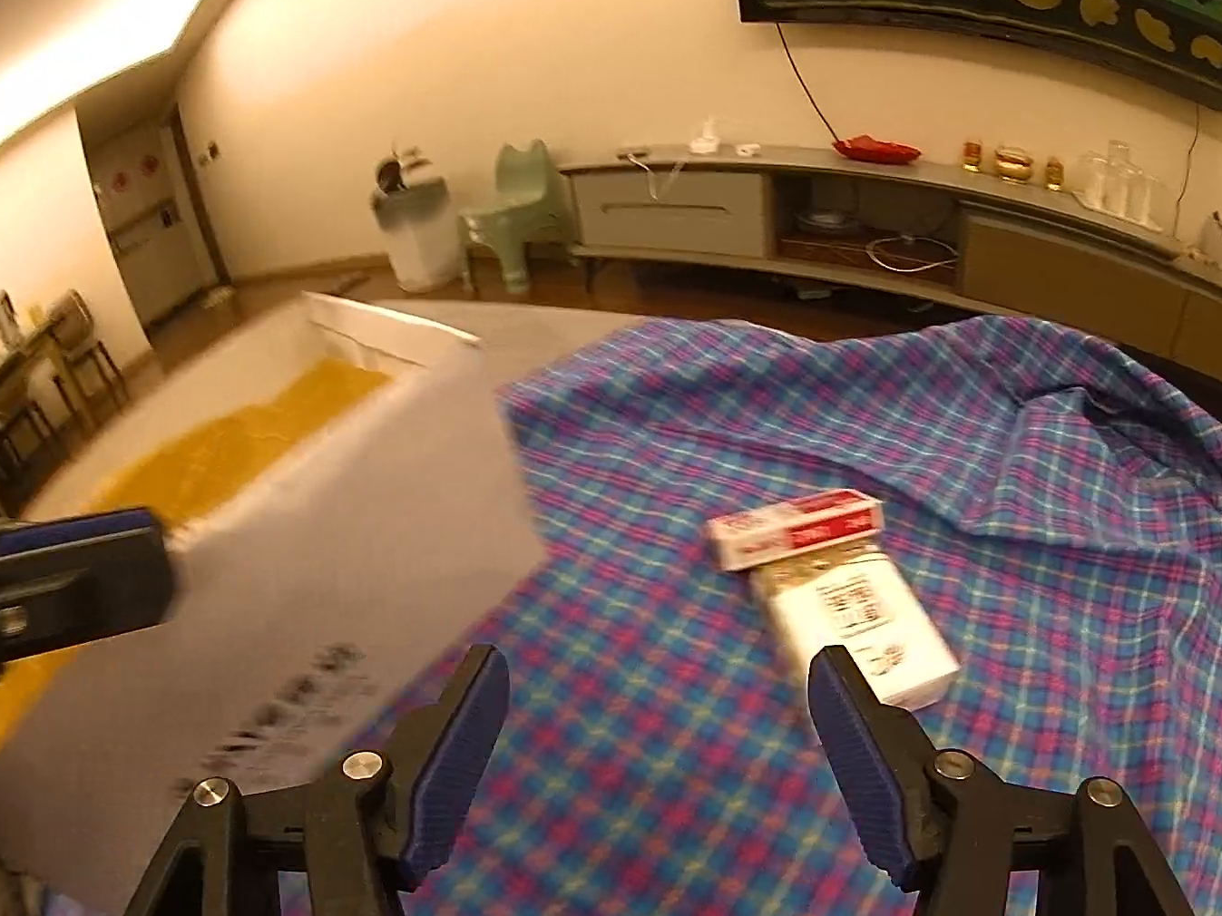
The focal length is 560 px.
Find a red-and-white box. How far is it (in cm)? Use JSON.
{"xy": [795, 529], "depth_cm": 22.3}
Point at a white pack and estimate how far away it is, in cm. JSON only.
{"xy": [867, 619], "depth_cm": 19.1}
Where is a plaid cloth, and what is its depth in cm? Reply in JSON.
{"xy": [1067, 529], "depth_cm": 21.0}
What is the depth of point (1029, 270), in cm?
94.9
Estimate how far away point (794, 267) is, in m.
1.295
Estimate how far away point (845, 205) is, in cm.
138.7
